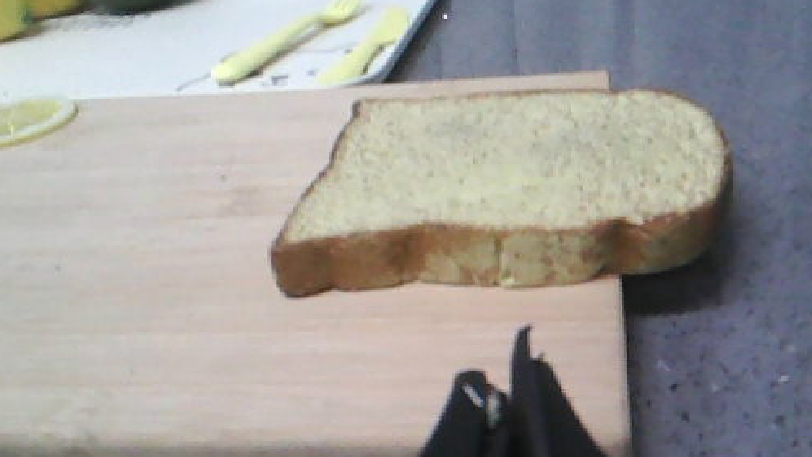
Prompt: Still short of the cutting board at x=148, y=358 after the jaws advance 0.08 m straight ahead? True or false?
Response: True

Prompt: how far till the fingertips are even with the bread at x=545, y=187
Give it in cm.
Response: 14.6 cm

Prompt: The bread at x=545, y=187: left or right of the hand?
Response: Right

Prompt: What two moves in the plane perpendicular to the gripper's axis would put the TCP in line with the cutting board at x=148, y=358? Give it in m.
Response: Left by 0.101 m and down by 0.049 m

